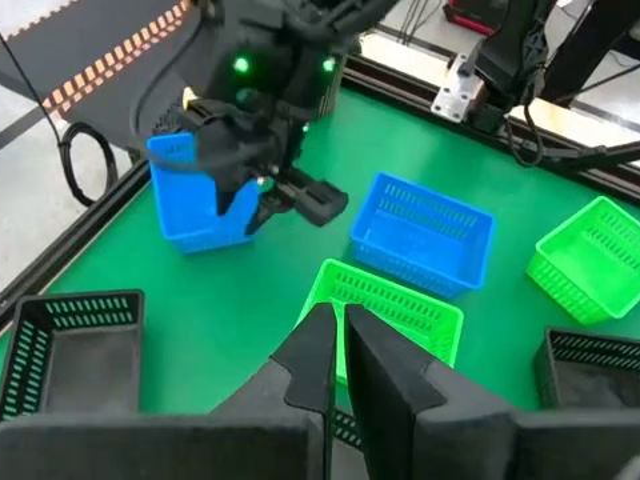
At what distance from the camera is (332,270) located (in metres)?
0.46

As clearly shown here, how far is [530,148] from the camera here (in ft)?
2.20

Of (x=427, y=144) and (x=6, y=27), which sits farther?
(x=6, y=27)

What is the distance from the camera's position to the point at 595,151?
2.056 ft

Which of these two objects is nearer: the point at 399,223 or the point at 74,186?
the point at 399,223

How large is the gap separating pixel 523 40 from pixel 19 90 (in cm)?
198.7

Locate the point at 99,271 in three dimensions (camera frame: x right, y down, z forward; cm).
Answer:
(-24.6, 3.5, 46.9)

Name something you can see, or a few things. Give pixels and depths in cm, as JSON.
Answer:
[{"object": "blue basket", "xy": [196, 200], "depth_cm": 51.3}]

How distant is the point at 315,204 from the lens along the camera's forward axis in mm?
380

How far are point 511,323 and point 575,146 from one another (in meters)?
0.35

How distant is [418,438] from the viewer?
5.6cm

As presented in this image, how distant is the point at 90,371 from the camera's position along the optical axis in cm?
40.8

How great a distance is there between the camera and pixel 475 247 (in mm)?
522

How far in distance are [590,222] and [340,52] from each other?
0.44m

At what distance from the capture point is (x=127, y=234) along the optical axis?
50.0 cm

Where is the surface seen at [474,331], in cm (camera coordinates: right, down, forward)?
(17.5, 10.4, 49.7)

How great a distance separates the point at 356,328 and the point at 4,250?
165.6 cm

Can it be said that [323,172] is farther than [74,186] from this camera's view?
No
